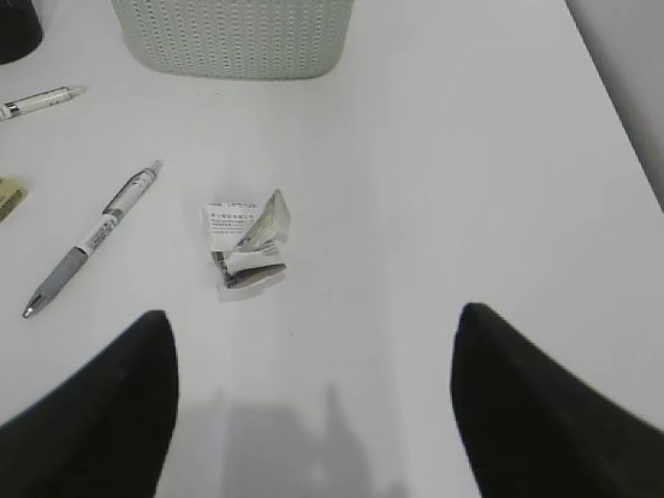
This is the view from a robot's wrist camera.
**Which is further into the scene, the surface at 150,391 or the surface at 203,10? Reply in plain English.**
Of the pair the surface at 150,391 and the surface at 203,10, the one farther out is the surface at 203,10.

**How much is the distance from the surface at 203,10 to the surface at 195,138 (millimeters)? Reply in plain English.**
The straight-line distance between the surface at 203,10 and the surface at 195,138 is 99 mm.

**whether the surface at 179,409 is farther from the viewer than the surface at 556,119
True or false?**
False.

